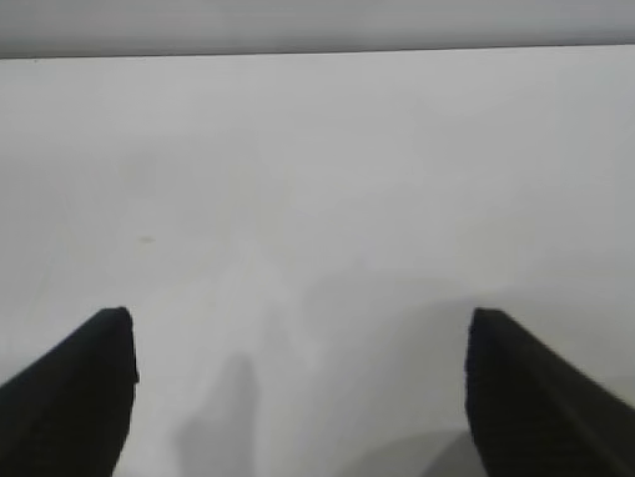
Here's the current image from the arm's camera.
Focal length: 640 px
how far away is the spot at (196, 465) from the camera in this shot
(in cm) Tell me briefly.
Along the camera's viewing axis, the spot at (196, 465) is 25 cm out.
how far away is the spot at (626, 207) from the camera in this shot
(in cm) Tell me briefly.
Along the camera's viewing axis, the spot at (626, 207) is 39 cm out.
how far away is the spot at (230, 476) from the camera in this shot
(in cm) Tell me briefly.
Along the camera's viewing axis, the spot at (230, 476) is 26 cm out.
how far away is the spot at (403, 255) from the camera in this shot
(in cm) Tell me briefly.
Along the camera's viewing axis, the spot at (403, 255) is 32 cm out.
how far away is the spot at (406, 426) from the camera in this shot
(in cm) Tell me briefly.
Along the camera's viewing axis, the spot at (406, 426) is 29 cm out.
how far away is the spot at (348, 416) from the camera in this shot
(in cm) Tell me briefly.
Along the camera's viewing axis, the spot at (348, 416) is 28 cm out.
